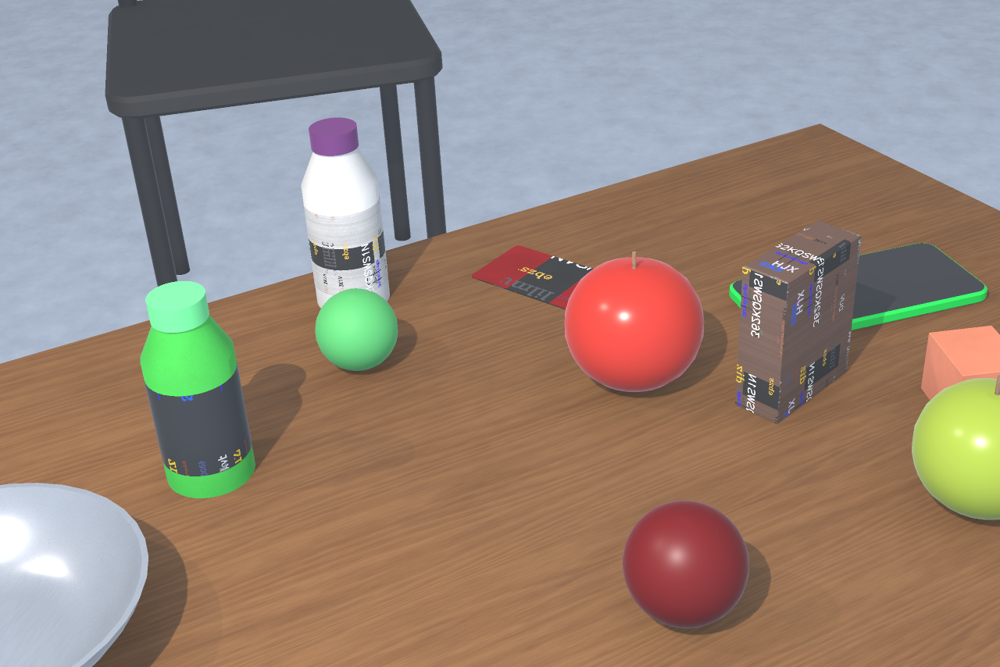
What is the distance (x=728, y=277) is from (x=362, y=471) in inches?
11.89

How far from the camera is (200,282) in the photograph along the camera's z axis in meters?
2.197

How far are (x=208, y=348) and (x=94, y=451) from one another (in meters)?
0.128

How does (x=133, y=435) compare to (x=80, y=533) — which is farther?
(x=133, y=435)

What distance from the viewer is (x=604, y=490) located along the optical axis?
0.701 m

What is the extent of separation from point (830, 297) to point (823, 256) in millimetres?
30

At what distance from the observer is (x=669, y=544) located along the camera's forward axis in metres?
0.583

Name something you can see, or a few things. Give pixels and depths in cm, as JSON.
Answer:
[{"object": "box", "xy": [796, 319], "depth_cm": 71.5}, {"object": "ball", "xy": [685, 564], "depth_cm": 57.9}]

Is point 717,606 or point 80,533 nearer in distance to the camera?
point 717,606

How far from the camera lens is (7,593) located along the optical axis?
2.127 ft

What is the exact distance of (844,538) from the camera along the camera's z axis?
0.659m

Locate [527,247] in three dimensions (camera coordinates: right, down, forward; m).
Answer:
(0.020, -0.060, 0.933)

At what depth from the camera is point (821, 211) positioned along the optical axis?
0.961 m

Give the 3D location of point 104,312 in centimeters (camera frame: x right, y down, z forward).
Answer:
(-63.8, -3.5, 212.8)

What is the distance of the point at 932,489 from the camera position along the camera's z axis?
2.151ft

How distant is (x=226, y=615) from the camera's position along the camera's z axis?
63.4cm

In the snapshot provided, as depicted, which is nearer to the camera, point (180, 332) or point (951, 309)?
point (180, 332)

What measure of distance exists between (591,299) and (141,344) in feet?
0.991
